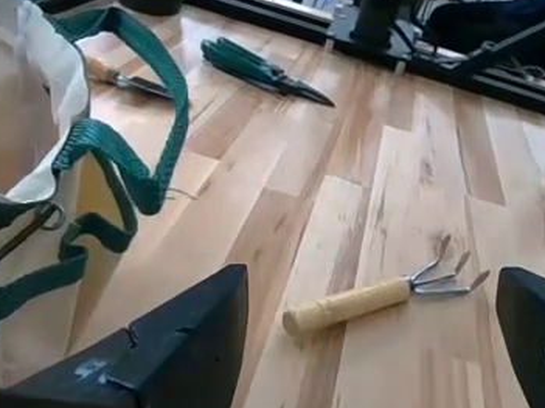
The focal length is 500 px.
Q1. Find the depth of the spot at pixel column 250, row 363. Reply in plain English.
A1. About 28.0 cm.

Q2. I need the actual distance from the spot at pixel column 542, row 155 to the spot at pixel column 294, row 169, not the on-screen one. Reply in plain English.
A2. That's roughly 34.4 cm.

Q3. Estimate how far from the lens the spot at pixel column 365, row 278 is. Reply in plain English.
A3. Its depth is about 35.2 cm.

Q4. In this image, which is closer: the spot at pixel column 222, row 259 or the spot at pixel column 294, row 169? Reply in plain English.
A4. The spot at pixel column 222, row 259, I think.

